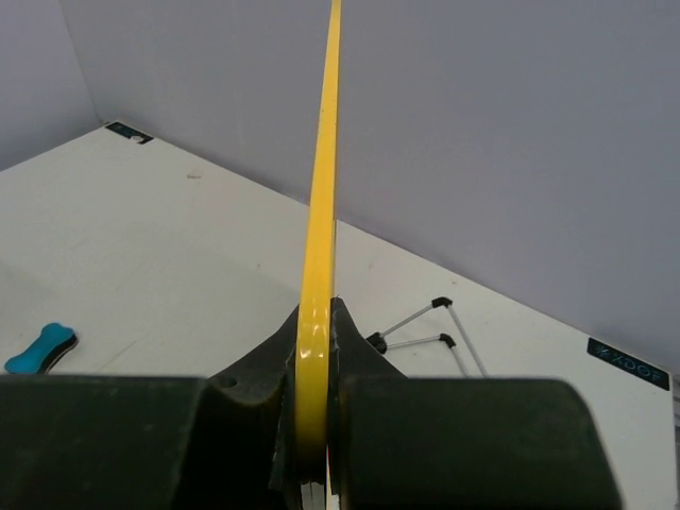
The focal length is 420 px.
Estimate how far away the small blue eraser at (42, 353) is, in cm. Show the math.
Real size ≈ 3.5 cm
Edge pixels: (33, 343), (53, 365)
Apparent size = √((53 − 33)² + (365 − 343)²) = 30 px
Distance from the camera = focal length × real size / apparent size = 420 × 3.5 / 30 = 49.0 cm
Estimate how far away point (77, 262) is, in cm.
59.9
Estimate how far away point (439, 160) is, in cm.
58.4
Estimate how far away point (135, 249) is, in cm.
63.1
